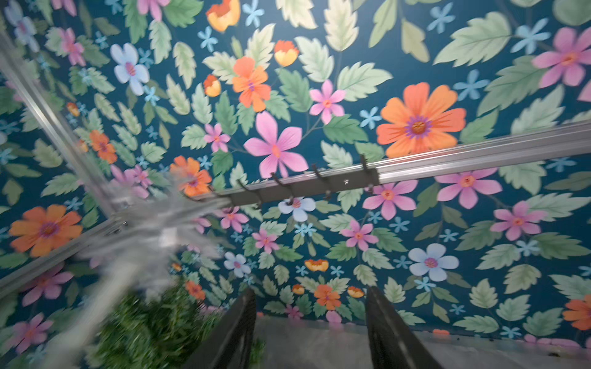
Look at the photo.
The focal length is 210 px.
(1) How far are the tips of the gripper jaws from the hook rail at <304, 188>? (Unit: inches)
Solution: Around 11.4 inches
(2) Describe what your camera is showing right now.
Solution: My gripper's dark fingers point toward a dark blue wall covered in colourful flowers and leaves, with metal rails, some dark hooks, green foliage and a blurry pale object in front of it.
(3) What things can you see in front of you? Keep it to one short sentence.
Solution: I see floral wallpaper, metal rails, dark hooks, green foliage, a grey surface, a blurry pale object and two dark gripper fingers.
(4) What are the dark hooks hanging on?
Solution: A metal rail
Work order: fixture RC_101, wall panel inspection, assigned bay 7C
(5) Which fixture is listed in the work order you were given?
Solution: RC_101
